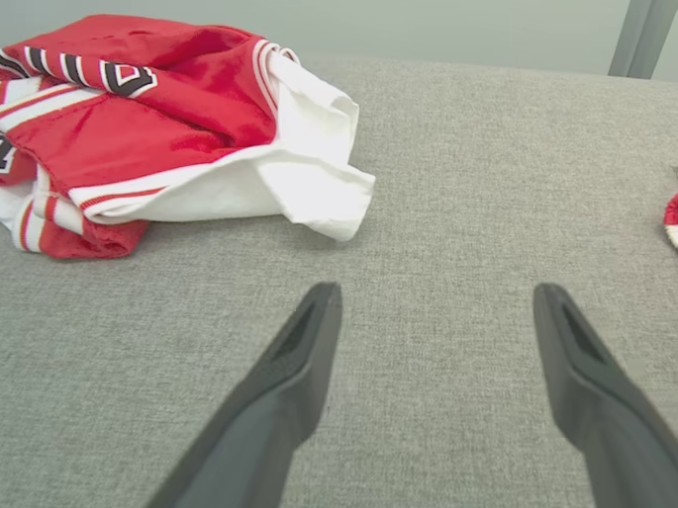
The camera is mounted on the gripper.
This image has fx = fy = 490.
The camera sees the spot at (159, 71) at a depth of 28.0 centimeters.
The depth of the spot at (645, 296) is 19.2 centimeters.
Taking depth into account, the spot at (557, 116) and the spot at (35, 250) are 30.8 centimeters apart.
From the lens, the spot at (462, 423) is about 16.3 centimeters away.
